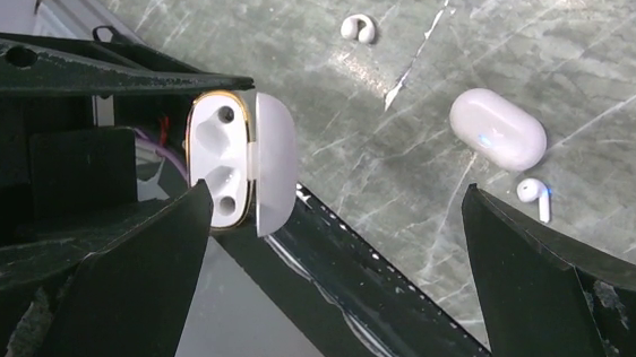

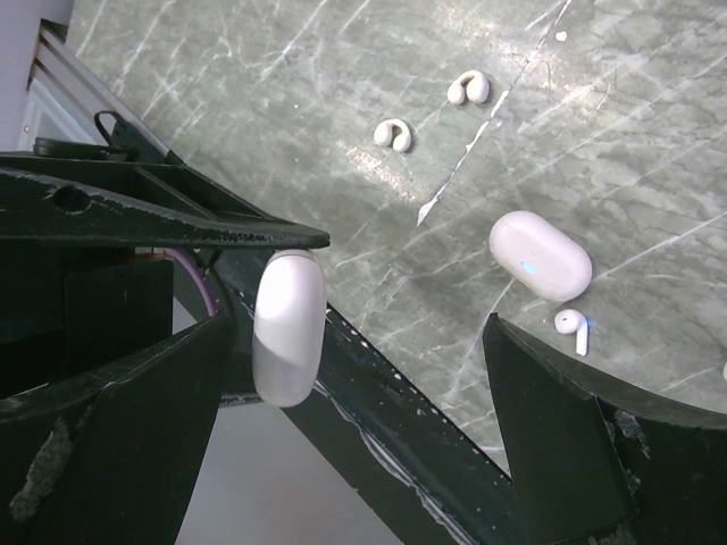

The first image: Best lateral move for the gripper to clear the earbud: left.
